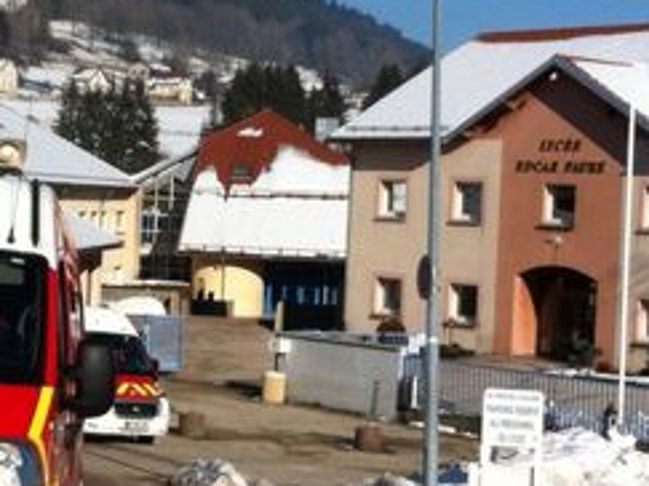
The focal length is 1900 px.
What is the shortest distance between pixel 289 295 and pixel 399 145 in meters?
20.5

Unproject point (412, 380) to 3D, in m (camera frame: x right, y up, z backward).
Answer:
(2.04, -3.20, -44.23)

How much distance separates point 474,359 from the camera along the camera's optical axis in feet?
176

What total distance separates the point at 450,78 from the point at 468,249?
25.8 ft

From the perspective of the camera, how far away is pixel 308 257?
255 ft

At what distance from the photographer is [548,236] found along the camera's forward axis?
5413 cm

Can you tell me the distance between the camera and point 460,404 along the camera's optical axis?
146 feet

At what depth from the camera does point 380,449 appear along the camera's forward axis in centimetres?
3667

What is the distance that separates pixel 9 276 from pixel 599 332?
4424 cm

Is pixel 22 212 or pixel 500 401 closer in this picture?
pixel 22 212

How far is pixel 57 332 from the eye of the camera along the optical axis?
9037mm

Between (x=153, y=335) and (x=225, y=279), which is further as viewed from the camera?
(x=225, y=279)

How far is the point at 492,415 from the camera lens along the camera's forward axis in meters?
24.6

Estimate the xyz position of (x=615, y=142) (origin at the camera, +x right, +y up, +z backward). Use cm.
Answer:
(790, 272, -5255)

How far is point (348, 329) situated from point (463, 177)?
262 inches

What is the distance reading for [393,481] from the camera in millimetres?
26679

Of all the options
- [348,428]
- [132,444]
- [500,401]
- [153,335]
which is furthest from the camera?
[153,335]

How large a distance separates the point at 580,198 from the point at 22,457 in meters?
46.4

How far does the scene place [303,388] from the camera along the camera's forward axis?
47.9 meters

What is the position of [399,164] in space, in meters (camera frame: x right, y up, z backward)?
(2.30, 2.44, -59.29)

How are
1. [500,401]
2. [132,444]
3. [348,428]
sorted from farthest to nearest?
1. [348,428]
2. [132,444]
3. [500,401]

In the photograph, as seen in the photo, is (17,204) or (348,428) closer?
(17,204)

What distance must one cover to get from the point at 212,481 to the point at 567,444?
739 cm
